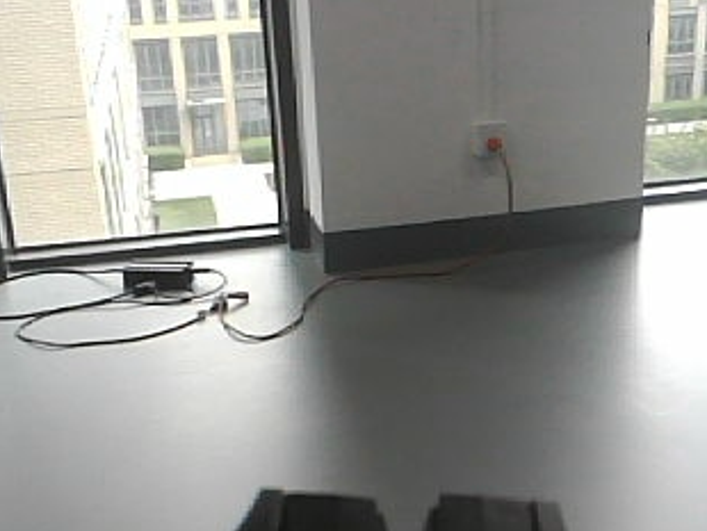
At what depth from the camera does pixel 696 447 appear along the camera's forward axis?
6.382 feet

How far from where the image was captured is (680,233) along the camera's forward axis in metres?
3.027

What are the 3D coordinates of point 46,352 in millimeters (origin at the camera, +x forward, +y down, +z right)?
(2490, 192, -674)

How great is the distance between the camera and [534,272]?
2.813m

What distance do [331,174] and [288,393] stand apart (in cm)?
76.9

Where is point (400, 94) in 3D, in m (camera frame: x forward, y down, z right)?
(2.803, -0.420, 0.116)

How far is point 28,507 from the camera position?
1.879 metres

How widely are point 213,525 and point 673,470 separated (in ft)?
2.525

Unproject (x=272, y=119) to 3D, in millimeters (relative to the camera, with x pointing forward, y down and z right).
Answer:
(3045, -389, -216)

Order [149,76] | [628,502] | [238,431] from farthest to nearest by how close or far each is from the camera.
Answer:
[149,76] → [238,431] → [628,502]

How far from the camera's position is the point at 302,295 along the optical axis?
2.754 metres

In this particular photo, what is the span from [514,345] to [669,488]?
63.6 cm

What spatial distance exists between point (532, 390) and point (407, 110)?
91.5cm

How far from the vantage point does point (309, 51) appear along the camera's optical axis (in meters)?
2.754

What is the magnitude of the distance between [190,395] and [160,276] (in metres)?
0.690

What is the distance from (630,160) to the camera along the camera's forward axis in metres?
2.967

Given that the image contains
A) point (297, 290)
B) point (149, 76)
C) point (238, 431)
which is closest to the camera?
point (238, 431)

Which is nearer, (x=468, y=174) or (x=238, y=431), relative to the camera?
(x=238, y=431)

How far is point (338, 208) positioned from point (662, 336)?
2.901 ft

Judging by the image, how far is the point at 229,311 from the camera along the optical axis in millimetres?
2673

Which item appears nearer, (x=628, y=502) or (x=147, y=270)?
(x=628, y=502)

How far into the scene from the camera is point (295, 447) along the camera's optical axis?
2014 millimetres

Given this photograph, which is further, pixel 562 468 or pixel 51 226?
pixel 51 226
